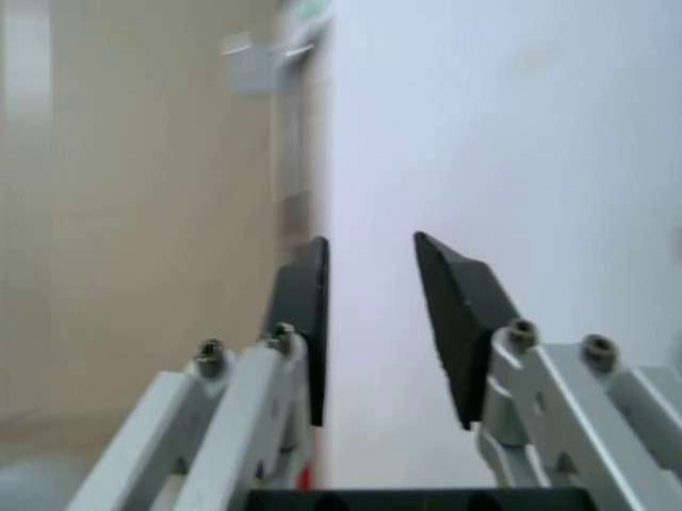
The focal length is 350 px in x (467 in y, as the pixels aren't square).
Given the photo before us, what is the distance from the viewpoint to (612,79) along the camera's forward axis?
1.441ft

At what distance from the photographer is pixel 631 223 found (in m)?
0.422

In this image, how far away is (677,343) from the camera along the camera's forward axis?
14.99 inches

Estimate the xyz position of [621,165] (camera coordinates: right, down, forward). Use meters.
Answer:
(0.359, -0.087, 0.431)

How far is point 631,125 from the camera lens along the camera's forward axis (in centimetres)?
41.9

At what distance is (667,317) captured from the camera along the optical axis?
0.388 meters

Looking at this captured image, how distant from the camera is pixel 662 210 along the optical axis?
39.0 cm

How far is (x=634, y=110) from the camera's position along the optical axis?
414mm

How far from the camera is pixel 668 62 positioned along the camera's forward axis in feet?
1.245

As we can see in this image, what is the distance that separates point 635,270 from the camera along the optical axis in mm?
419
